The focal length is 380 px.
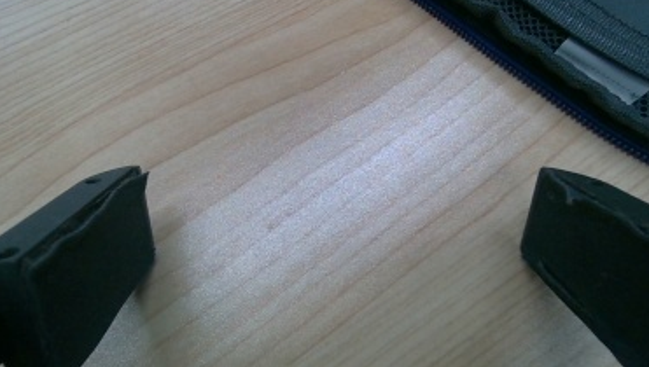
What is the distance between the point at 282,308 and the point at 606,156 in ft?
0.332

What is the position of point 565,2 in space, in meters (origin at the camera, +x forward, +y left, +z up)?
(0.115, -0.072, 0.054)

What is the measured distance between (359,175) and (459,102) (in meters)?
0.040

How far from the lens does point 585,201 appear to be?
72mm

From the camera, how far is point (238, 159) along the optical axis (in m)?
0.107

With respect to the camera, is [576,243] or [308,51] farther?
[308,51]

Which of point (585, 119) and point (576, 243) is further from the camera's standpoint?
point (585, 119)

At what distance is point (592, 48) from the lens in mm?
111

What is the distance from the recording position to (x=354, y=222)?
0.332 feet

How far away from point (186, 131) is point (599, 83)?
12.0cm

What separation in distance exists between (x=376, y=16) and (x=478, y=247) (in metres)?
0.082

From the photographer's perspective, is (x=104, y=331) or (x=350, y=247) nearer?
(x=104, y=331)

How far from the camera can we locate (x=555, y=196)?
79 millimetres

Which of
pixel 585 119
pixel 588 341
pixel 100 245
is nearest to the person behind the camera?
pixel 100 245

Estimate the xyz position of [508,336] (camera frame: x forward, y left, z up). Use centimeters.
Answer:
(9.1, -4.4, -3.7)

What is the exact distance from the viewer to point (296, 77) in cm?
11.9

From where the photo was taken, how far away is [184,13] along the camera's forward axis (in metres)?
0.127

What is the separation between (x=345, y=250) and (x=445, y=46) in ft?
0.249

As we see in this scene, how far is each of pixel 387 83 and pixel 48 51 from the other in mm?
109

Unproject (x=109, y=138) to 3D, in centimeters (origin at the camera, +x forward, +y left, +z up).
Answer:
(10.8, 6.3, 1.3)

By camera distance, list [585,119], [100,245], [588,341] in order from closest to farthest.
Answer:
1. [100,245]
2. [588,341]
3. [585,119]

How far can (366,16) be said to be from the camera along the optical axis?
129 millimetres

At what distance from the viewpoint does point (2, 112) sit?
110 millimetres
